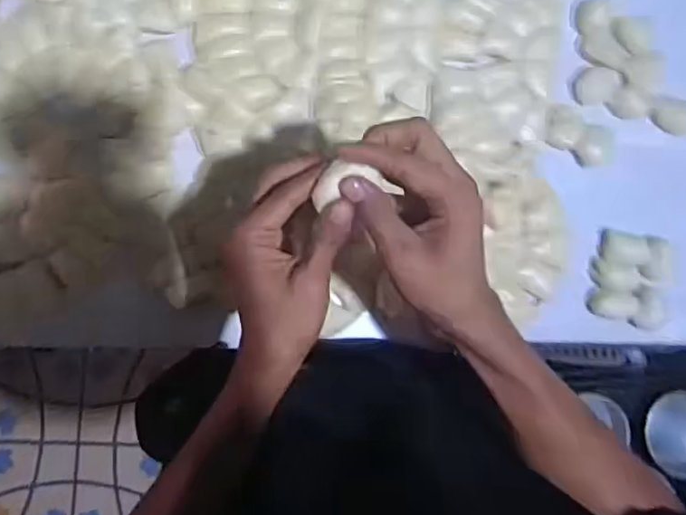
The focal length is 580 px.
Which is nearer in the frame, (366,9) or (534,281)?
(366,9)

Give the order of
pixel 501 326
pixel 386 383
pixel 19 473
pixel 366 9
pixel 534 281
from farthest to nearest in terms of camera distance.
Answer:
pixel 19 473
pixel 534 281
pixel 366 9
pixel 386 383
pixel 501 326

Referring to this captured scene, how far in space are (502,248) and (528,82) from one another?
6.51 inches

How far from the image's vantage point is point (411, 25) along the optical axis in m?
0.55

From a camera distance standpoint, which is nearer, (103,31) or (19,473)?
(103,31)

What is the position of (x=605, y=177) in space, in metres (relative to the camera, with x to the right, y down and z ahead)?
(0.260, -0.085, 0.599)

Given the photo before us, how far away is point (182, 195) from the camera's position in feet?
1.74

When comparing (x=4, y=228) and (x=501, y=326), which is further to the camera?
(x=4, y=228)

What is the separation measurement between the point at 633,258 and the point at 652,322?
6.2cm

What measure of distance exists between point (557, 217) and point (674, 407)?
93.0 centimetres

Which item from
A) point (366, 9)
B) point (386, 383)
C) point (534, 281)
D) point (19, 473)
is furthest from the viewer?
point (19, 473)

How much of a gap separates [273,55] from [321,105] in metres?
0.07

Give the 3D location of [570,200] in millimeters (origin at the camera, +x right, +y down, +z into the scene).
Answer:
(221, -61, 589)

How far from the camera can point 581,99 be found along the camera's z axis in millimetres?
586

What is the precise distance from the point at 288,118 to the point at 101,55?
0.606 feet

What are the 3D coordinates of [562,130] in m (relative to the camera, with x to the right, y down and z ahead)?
(0.215, -0.129, 0.581)

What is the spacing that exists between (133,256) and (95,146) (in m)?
0.11

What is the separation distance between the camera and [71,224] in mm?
515

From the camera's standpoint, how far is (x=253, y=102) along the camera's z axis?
0.54 metres

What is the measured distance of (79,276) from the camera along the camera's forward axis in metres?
0.53

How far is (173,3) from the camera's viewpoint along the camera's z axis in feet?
1.70

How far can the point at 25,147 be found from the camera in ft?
1.62

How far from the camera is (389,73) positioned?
55.5 centimetres
